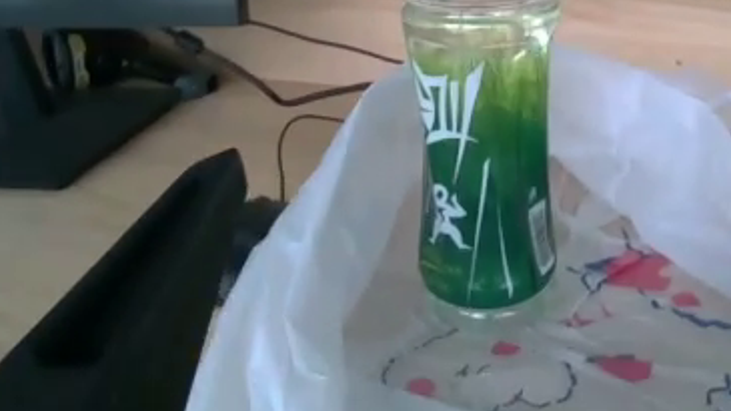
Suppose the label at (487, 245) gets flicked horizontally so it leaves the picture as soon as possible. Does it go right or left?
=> right
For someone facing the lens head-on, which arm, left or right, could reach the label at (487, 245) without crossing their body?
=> left
